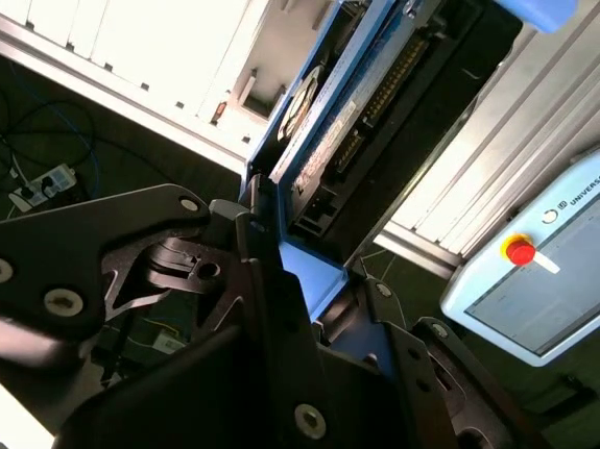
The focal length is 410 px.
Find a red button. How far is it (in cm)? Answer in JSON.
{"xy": [520, 250], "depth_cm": 47.7}
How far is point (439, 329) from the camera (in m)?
0.122
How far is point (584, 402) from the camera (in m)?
1.891
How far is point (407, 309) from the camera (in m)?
1.683
